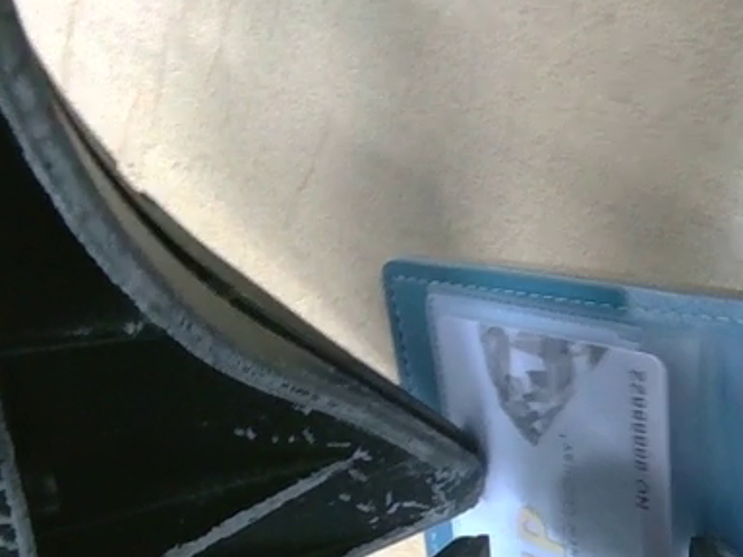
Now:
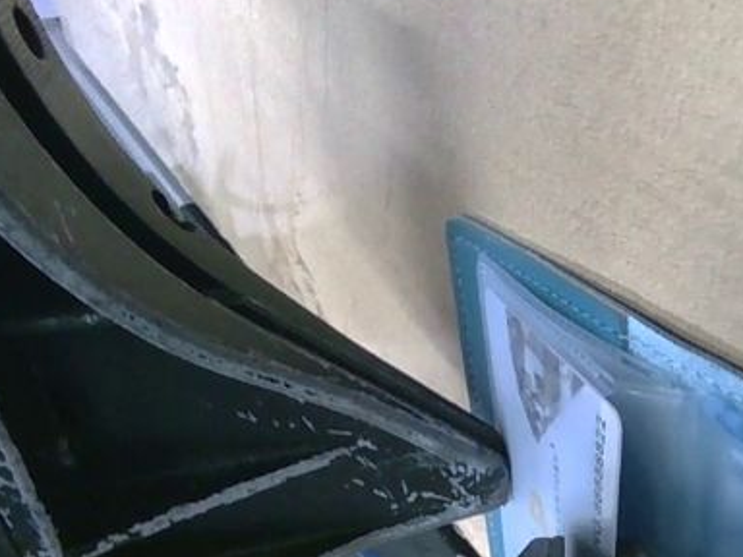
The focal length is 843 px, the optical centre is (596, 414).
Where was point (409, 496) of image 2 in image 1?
[390, 507]
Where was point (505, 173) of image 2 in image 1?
[516, 162]
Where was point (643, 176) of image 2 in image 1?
[717, 178]
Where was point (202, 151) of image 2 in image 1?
out of view
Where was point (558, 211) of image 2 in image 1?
[588, 205]
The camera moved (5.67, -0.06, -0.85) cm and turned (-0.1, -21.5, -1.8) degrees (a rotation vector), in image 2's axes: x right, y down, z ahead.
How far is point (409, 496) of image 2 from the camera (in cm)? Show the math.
Same point in image 1: (390, 507)
Lens distortion: small
Without the rotation = (390, 507) rotated by (0.1, 21.5, 1.8) degrees = (708, 502)
Shift in x = 708 - 409 = 299 px
Pixels from centre = 708 - 596 = 112 px
Depth = (focal length * move right - pixels from centre * move ahead) / shift = (843 * 5.67 - 112 * (-0.85)) / 299 = (4779.81 - (-95.2)) / 299 = 4875.01 / 299 = 16.3 cm
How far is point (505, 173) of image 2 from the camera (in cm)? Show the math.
Same point in image 1: (516, 162)
Lens distortion: small
Without the rotation = (516, 162) rotated by (0.1, 21.5, 1.8) degrees = (848, 153)
Shift in x = 848 - 505 = 343 px
Pixels from centre = 848 - 596 = 252 px
Depth = (focal length * move right - pixels from centre * move ahead) / shift = (843 * 5.67 - 252 * (-0.85)) / 343 = (4779.81 - (-214.2)) / 343 = 4994.01 / 343 = 14.6 cm
